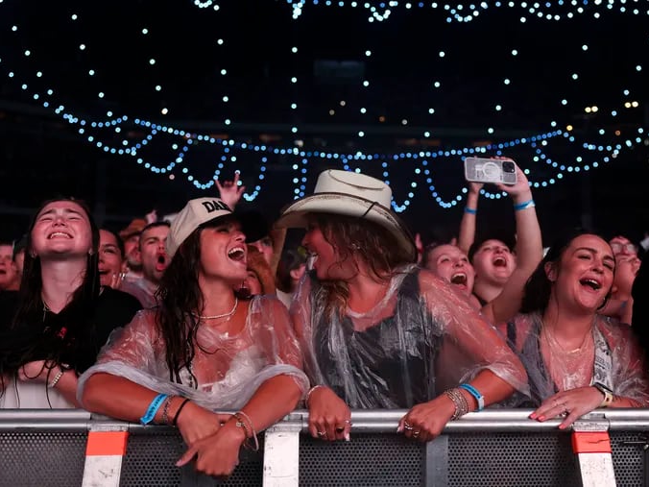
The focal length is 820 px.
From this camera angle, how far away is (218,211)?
8.58ft

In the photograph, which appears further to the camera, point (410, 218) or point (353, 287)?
point (410, 218)

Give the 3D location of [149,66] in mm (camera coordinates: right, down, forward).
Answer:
(-2205, -2224, 10396)

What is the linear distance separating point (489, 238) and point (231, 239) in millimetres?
1922

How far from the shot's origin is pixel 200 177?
13684mm

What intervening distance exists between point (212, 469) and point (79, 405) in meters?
0.62

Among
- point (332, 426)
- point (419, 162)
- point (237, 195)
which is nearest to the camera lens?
point (332, 426)

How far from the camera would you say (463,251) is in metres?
4.39

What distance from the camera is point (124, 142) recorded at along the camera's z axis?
37.2ft

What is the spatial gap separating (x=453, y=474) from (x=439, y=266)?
2.14 metres

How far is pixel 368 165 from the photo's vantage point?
562 inches

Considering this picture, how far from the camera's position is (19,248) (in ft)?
14.0

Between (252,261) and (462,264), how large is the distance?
1.07 m

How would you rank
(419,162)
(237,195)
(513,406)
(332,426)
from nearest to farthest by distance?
(332,426) → (513,406) → (237,195) → (419,162)

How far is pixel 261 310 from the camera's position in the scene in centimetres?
243

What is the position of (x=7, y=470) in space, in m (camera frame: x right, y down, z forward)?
(-0.73, 0.52, 1.91)

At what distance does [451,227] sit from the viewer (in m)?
17.6

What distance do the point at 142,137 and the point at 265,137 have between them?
9.50 ft

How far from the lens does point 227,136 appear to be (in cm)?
1793

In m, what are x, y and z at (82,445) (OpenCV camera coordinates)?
(-0.57, 0.47, 1.94)

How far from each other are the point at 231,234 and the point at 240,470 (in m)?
0.85

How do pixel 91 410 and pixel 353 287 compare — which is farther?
pixel 353 287

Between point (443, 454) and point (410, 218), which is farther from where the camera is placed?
point (410, 218)
